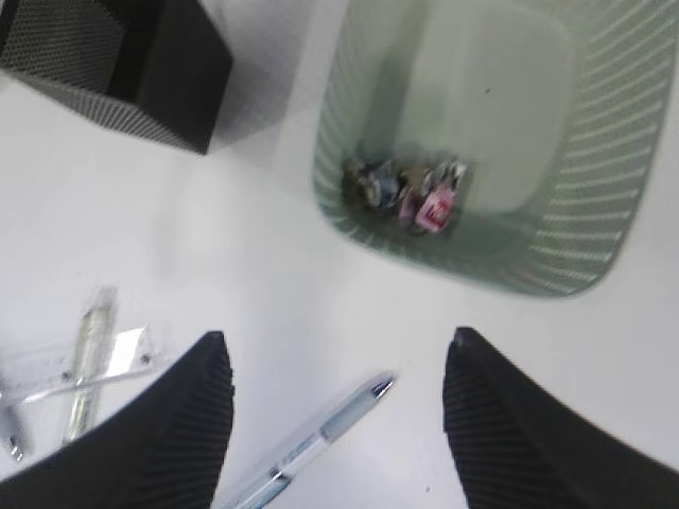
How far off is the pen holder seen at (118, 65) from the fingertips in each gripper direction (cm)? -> left: 13.6 / up: 3.3 / forward: 25.7
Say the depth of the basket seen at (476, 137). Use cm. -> 33.1
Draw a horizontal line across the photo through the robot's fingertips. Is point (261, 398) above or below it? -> below
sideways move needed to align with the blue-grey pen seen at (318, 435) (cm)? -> left: 0.9
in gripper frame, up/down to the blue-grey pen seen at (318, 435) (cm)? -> down: 16.7
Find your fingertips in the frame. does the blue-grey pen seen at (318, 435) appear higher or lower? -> lower
